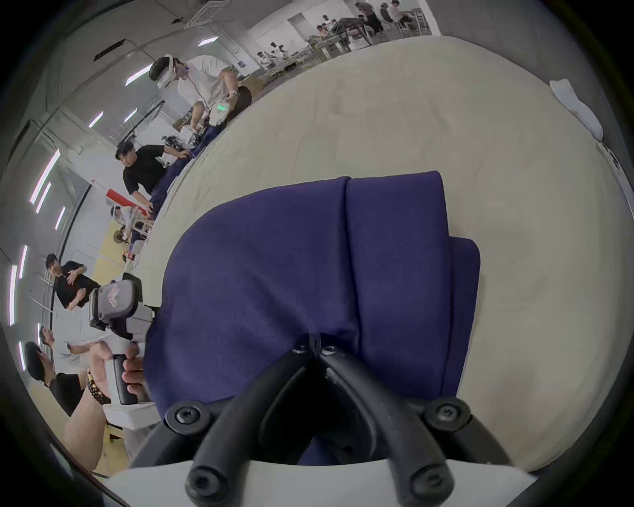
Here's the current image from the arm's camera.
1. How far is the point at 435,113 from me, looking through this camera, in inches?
5.7
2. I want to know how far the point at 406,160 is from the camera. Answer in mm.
143
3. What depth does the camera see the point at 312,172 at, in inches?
7.9
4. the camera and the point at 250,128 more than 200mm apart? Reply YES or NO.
YES
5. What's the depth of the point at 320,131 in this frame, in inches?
9.2
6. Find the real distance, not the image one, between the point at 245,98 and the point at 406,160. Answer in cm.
142.3
